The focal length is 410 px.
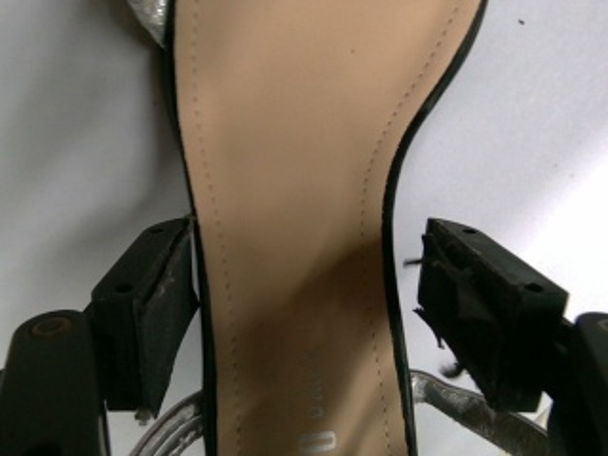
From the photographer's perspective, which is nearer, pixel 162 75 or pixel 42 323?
pixel 42 323

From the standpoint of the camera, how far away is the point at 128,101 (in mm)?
114

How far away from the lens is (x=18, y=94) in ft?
0.35

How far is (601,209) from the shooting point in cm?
15.1

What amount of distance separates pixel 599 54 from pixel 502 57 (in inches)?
1.28

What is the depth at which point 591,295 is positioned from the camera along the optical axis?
0.16 m

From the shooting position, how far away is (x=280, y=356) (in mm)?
104

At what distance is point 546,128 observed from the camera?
139 mm

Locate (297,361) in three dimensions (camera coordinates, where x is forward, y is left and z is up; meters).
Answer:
(0.105, 0.002, -0.034)

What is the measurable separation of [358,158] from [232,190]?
1.30 inches

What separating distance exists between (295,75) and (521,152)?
0.08 m

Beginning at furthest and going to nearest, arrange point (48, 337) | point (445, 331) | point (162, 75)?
point (162, 75), point (445, 331), point (48, 337)

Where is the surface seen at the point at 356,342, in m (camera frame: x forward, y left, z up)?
(0.106, -0.013, -0.029)

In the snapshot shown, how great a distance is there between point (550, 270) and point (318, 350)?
3.89 inches

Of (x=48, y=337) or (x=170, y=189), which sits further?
(x=170, y=189)

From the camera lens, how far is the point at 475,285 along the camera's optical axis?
0.276 ft

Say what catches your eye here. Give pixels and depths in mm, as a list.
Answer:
- tan insole (299, 171): 104 mm

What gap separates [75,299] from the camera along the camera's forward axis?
4.93 inches
